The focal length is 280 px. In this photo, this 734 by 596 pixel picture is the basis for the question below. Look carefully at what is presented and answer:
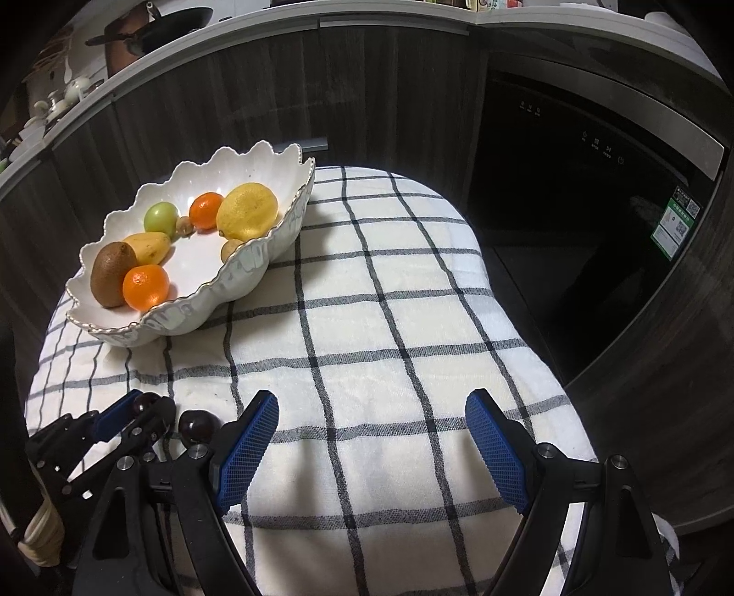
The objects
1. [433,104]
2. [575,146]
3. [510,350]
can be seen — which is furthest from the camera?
[433,104]

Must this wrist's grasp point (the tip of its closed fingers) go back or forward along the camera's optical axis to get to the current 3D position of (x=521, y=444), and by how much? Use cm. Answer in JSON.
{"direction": "back", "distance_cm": 5.7}

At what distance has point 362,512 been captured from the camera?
0.125m

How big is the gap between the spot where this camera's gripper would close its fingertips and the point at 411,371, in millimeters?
55

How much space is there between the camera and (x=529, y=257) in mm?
543

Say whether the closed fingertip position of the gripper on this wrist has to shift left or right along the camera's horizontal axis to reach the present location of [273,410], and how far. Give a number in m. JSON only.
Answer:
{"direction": "left", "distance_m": 0.042}

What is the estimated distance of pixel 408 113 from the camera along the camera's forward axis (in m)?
0.585

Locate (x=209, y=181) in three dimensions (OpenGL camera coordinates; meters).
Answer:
(-0.213, 0.176, -0.298)

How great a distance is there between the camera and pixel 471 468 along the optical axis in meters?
0.137

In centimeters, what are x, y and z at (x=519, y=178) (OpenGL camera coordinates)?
(32.2, 29.8, -50.1)

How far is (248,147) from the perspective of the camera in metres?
0.600

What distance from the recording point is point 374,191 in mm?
320

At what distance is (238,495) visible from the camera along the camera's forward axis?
67 mm

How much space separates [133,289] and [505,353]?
0.302 meters

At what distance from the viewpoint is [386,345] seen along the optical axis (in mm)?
191

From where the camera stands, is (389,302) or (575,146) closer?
(389,302)

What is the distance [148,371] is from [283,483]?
0.486 ft

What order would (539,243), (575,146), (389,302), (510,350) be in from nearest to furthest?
(510,350) → (389,302) → (575,146) → (539,243)

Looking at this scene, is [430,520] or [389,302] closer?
[430,520]

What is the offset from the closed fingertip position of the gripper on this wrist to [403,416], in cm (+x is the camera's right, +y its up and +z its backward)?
(1.7, -2.3, -3.0)

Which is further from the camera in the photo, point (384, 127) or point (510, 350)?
point (384, 127)

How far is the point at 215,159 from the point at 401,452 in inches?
15.22

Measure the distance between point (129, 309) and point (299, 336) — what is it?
0.626ft

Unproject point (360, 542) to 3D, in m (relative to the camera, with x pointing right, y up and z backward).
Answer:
(-0.006, -0.120, -0.114)

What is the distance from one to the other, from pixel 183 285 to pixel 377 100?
2.066 ft

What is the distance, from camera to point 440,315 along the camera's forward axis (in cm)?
20.5

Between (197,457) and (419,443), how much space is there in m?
0.119
